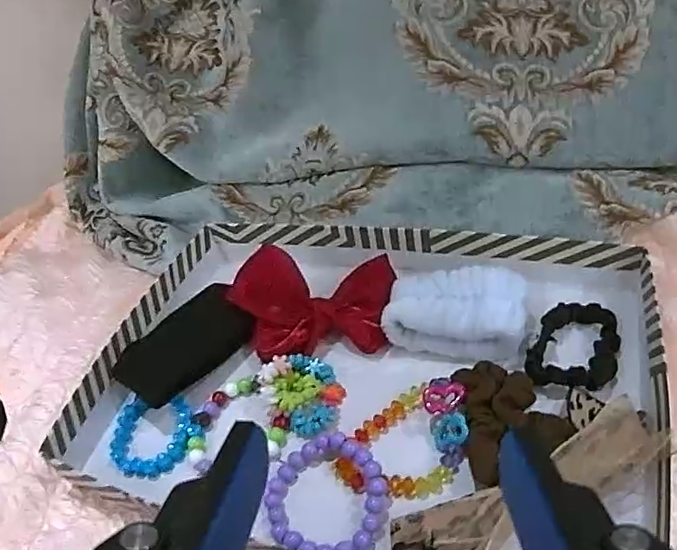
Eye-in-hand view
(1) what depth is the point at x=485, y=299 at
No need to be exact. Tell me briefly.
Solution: Maybe 12 in.
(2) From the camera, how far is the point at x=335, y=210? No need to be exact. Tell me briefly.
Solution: 17 in or so.
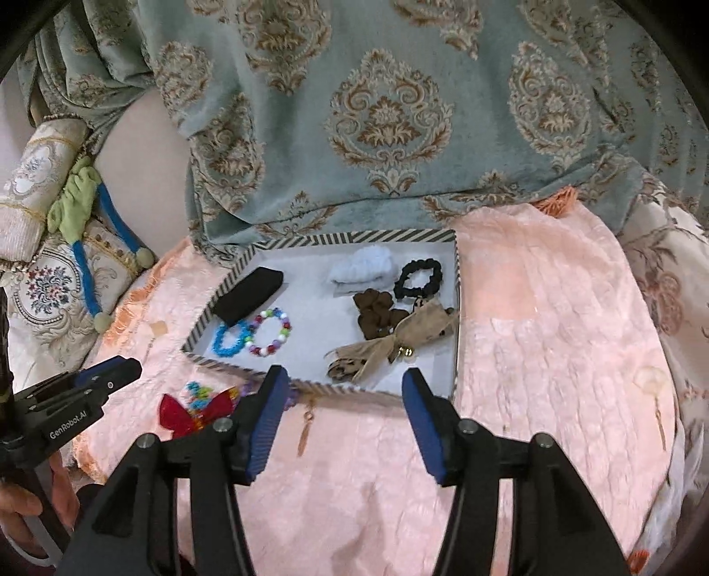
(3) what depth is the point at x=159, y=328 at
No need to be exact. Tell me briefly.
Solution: Maybe 18 in.
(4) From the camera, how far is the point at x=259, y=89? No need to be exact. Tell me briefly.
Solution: 13 in or so.
